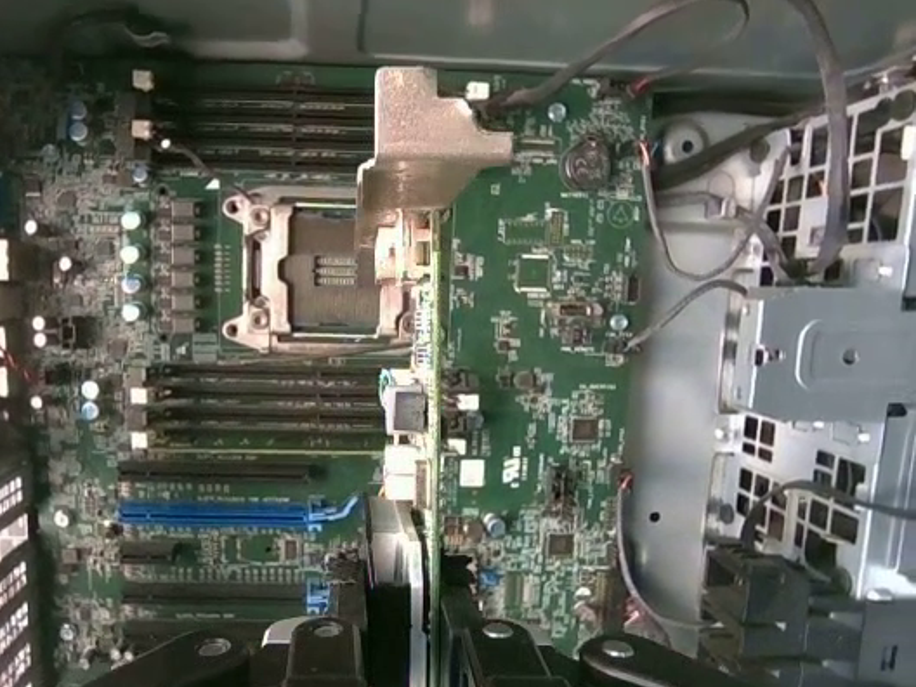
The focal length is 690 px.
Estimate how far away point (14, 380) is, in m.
0.310
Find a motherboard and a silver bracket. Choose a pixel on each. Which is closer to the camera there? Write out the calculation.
Motherboard: pixel (243, 373), depth ~ 31.8 cm
Silver bracket: pixel (432, 148), depth ~ 11.4 cm
Compare the depths: 11.4 < 31.8
Closer to the camera: silver bracket
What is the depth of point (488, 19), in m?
0.256
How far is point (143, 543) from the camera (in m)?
0.328
